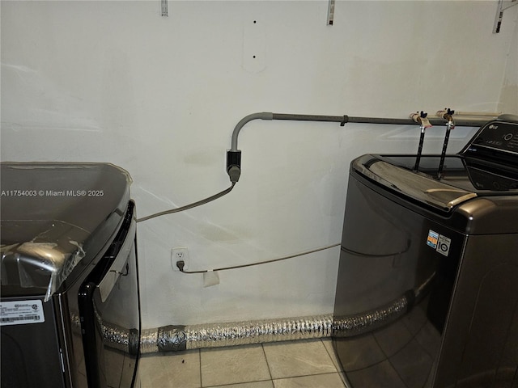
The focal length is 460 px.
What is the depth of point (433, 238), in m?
1.563
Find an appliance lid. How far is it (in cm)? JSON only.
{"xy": [412, 183], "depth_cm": 167.1}
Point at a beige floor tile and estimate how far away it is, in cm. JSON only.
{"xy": [298, 358], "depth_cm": 232.8}
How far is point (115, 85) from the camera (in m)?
1.963
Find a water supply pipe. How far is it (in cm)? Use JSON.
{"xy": [447, 137], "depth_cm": 201.7}
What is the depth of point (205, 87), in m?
2.034
